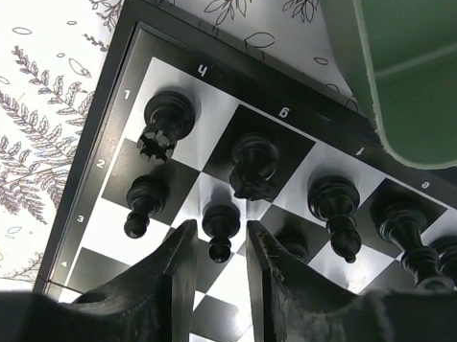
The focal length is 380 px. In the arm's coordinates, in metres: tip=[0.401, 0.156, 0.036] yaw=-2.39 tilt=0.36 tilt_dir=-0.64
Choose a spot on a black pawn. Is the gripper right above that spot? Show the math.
Black pawn: pixel (220, 225)
Going straight down, the gripper lands at: (219, 232)
Gap right in the picture ≈ 0.001 m
Gap up in the picture ≈ 0.002 m
Picture right, in the arm's axes = (cos(yaw), sin(yaw)) = (cos(-2.39), sin(-2.39)) = (-0.731, -0.683)
Picture up, in the arm's axes = (-sin(yaw), cos(yaw)) = (0.683, -0.731)
Move = gap right × picture right + gap up × picture up = 0.001 × (-0.731, -0.683) + 0.002 × (0.683, -0.731) = (0.001, -0.002) m
New position = tip + move = (0.401, 0.156) + (0.001, -0.002) = (0.402, 0.154) m
Length of the move = √(0.001² + (-0.002)²) = 0.002 m
Lined up (within 0.02 m)? 0.002 < 0.02, so yes
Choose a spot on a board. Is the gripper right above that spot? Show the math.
Board: pixel (109, 125)
Going straight down, the gripper lands at: (219, 232)
Gap right in the picture ≈ -0.040 m
Gap up in the picture ≈ 0.040 m
Picture right, in the arm's axes = (cos(yaw), sin(yaw)) = (cos(-2.39), sin(-2.39)) = (-0.731, -0.683)
Picture up, in the arm's axes = (-sin(yaw), cos(yaw)) = (0.683, -0.731)
Move = gap right × picture right + gap up × picture up = -0.040 × (-0.731, -0.683) + 0.040 × (0.683, -0.731) = (0.057, -0.002) m
New position = tip + move = (0.401, 0.156) + (0.057, -0.002) = (0.458, 0.154) m
Length of the move = √(0.057² + (-0.002)²) = 0.057 m
Lined up (within 0.02 m)? 0.057 ≥ 0.02, so no
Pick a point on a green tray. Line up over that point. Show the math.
Green tray: pixel (431, 45)
Going straight down, the gripper lands at: (219, 232)
Gap right in the picture ≈ 0.073 m
Gap up in the picture ≈ 0.068 m
Picture right, in the arm's axes = (cos(yaw), sin(yaw)) = (cos(-2.39), sin(-2.39)) = (-0.731, -0.683)
Picture up, in the arm's axes = (-sin(yaw), cos(yaw)) = (0.683, -0.731)
Move = gap right × picture right + gap up × picture up = 0.073 × (-0.731, -0.683) + 0.068 × (0.683, -0.731) = (-0.007, -0.100) m
New position = tip + move = (0.401, 0.156) + (-0.007, -0.100) = (0.394, 0.056) m
Length of the move = √((-0.007)² + (-0.100)²) = 0.100 m
Lined up before moving (within 0.02 m)? 0.100 ≥ 0.02, so no
